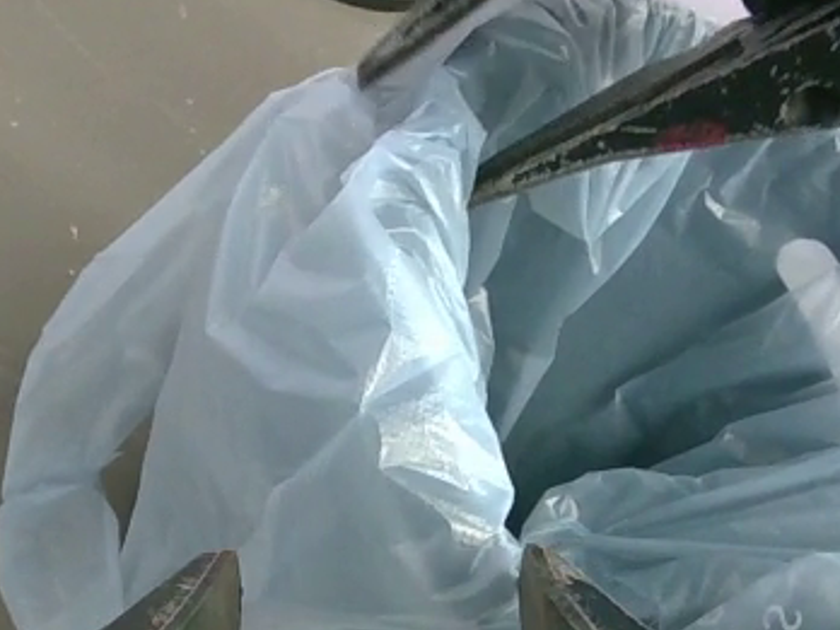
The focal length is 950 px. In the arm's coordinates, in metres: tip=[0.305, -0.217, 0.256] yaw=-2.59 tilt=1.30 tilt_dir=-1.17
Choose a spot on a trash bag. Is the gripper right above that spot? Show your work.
Trash bag: at (720, 368)
Spot straight below the gripper: (354, 584)
Gap right in the picture ~ 0.153 m
Gap up in the picture ~ 0.101 m
Picture right, in the arm's axes = (cos(yaw), sin(yaw)) = (cos(-2.59), sin(-2.59)) = (-0.852, -0.524)
Picture up, in the arm's axes = (-sin(yaw), cos(yaw)) = (0.524, -0.852)
Move = gap right * picture right + gap up * picture up = 0.153 * (-0.852, -0.524) + 0.101 * (0.524, -0.852) = (-0.077, -0.166) m
Target = tip + move = (0.305, -0.217) + (-0.077, -0.166) = (0.228, -0.383) m
Distance to move = sqrt((-0.077)**2 + (-0.166)**2) = 0.183 m
Lined up (within 0.02 m)? 0.183 >= 0.02, so no
